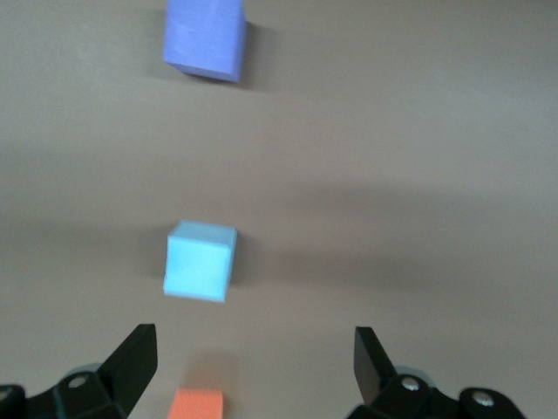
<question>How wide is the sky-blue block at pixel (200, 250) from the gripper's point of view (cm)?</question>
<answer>Measured across, the sky-blue block at pixel (200, 250) comes to 6.2cm.</answer>
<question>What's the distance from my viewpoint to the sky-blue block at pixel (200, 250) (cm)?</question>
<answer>The z-distance from the camera to the sky-blue block at pixel (200, 250) is 33.2cm.</answer>
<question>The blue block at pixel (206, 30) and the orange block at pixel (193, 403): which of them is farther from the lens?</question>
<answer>Of the blue block at pixel (206, 30) and the orange block at pixel (193, 403), the one with the larger depth is the orange block.</answer>
